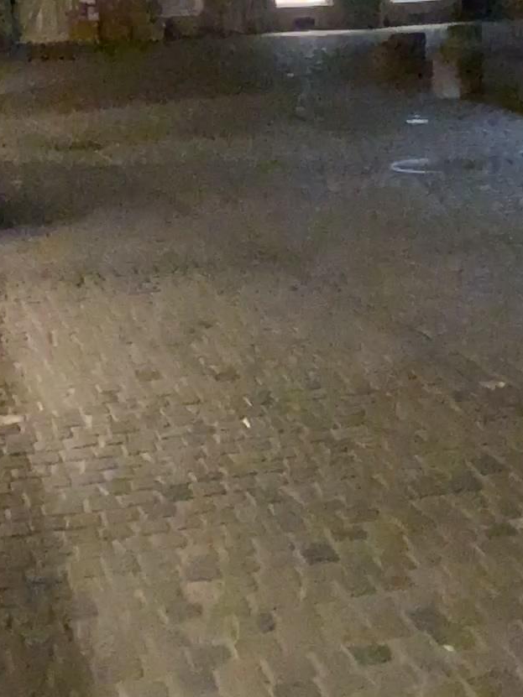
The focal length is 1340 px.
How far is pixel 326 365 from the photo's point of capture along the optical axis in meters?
4.78

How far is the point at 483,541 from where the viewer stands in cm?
328

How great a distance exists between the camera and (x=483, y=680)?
103 inches

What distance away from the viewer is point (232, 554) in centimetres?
325

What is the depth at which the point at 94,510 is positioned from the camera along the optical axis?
11.6ft

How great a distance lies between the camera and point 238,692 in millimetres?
2613

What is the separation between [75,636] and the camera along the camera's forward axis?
113 inches
